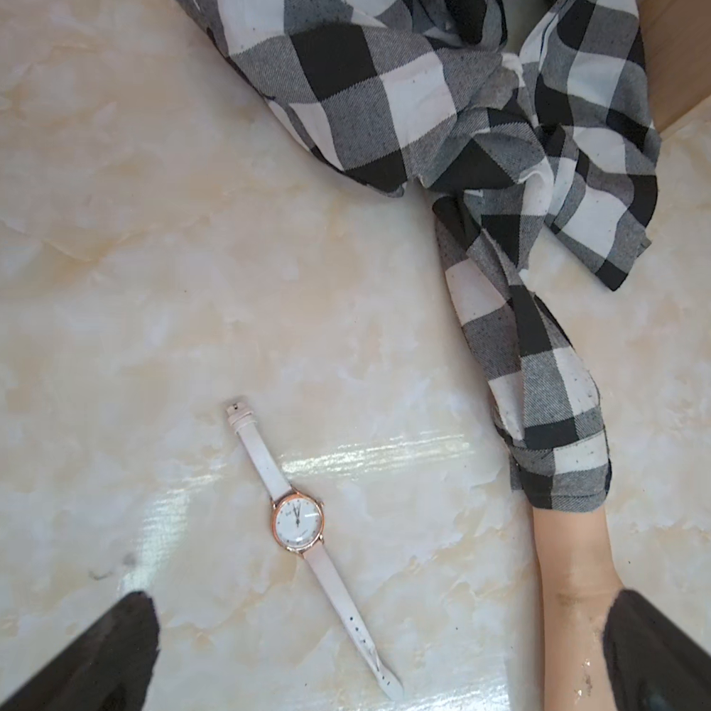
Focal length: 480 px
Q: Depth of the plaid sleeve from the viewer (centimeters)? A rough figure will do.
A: about 27 centimeters
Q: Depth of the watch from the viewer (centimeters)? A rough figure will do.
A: about 28 centimeters
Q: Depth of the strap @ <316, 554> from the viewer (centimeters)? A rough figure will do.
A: about 28 centimeters
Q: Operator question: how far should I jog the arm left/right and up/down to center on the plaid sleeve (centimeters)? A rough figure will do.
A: left 2 centimeters, up 12 centimeters
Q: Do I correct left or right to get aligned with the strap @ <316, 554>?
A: left
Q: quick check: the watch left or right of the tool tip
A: left
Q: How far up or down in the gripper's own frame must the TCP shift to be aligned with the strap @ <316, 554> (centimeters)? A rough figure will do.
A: down 14 centimeters
